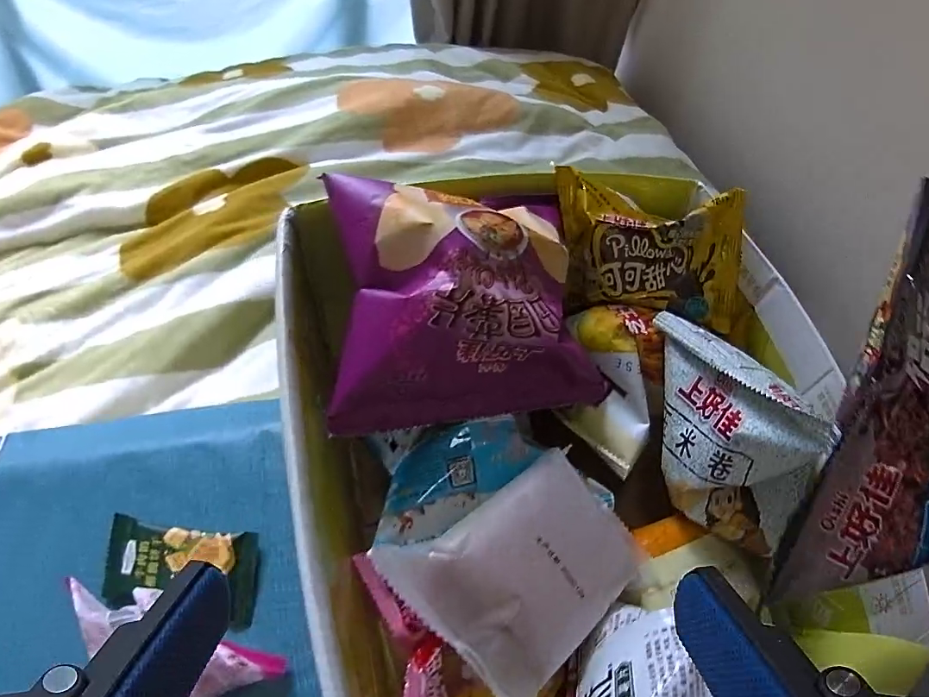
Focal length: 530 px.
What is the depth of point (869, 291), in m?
0.576
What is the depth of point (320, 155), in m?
0.703
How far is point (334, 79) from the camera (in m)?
0.790
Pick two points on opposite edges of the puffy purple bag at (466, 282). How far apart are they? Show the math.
True size ≈ 9.3 cm
Edges: (466, 201), (467, 419)
Size in pixels = √((467 − 466)² + (419 − 201)²) = 218 px
